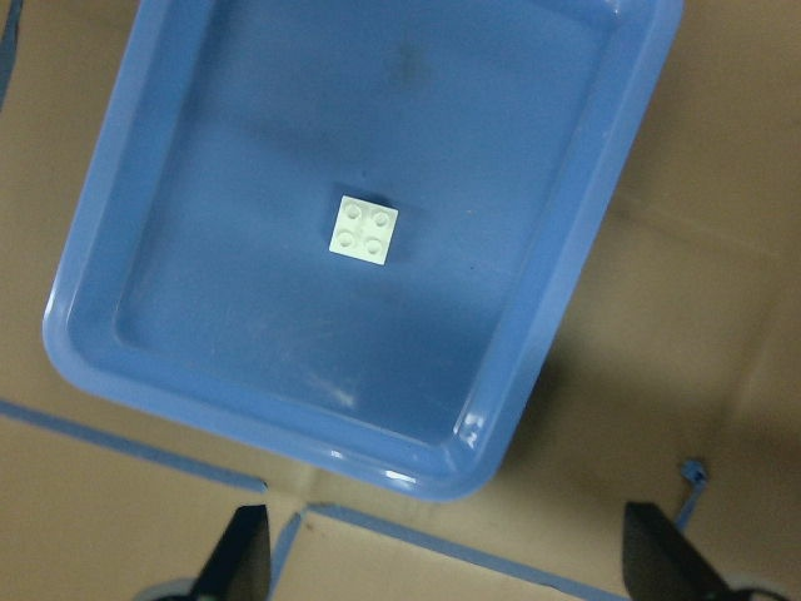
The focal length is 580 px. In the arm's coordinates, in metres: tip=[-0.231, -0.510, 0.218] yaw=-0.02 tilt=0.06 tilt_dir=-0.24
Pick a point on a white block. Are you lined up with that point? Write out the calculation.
White block: at (366, 224)
Spot straight below the gripper: (402, 349)
Gap right in the image ≈ -0.023 m
Gap up in the image ≈ 0.082 m
Image right, in the arm's axes = (cos(yaw), sin(yaw)) = (cos(-0.02), sin(-0.02)) = (1.000, -0.020)
Image up, in the arm's axes = (-sin(yaw), cos(yaw)) = (0.020, 1.000)
Move = gap right × image right + gap up × image up = -0.023 × (1.000, -0.020) + 0.082 × (0.020, 1.000) = (-0.021, 0.082) m
Goal = tip + move = (-0.231, -0.510) + (-0.021, 0.082) = (-0.252, -0.428) m
Length of the move = √((-0.021)² + 0.082²) = 0.085 m
Lined up (within 0.02 m)? 0.085 ≥ 0.02, so no
